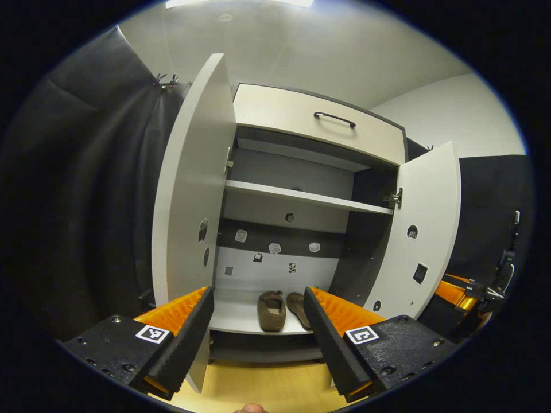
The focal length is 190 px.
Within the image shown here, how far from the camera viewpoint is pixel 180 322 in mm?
79

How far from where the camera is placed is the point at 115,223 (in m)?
0.401

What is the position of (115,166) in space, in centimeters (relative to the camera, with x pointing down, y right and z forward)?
(-13.3, -45.1, 36.3)

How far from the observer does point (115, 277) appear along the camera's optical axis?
1.249 feet

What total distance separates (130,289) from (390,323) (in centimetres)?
75.5

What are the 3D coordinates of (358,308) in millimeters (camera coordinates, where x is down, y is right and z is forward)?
(78, 58, 98)

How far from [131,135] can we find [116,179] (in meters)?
0.169

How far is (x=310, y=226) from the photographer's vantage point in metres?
0.663

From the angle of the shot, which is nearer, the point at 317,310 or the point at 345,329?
the point at 345,329

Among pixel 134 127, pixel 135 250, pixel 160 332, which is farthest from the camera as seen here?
pixel 135 250

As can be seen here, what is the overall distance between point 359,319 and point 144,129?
0.740 m

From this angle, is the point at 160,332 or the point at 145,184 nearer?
the point at 160,332

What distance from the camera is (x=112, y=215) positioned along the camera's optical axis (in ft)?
1.264

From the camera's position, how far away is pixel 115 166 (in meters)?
0.363

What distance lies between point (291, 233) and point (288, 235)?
1.1 centimetres

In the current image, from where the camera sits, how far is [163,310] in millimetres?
85

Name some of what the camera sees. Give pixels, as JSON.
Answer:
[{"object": "wooden floor", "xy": [260, 390]}, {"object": "shoe cabinet", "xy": [294, 198]}, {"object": "dark handle", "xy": [334, 117]}]

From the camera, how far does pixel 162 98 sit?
50.3cm
